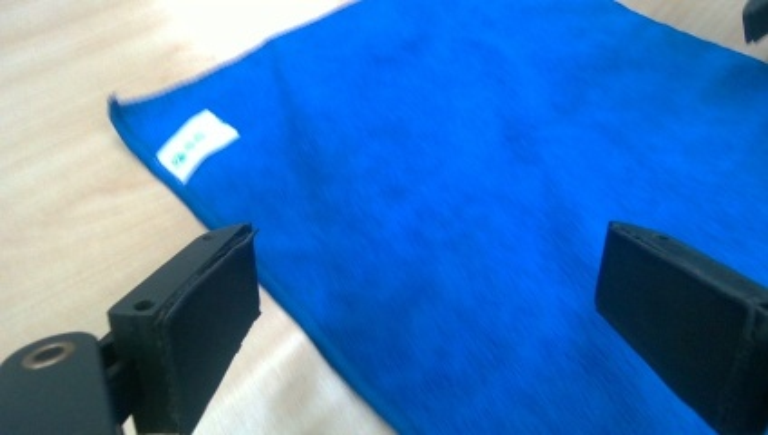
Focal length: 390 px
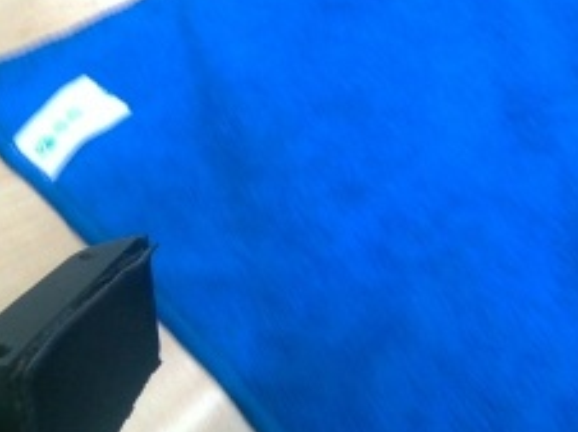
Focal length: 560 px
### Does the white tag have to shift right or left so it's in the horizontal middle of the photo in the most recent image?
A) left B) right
B)

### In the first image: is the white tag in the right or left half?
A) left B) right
A)

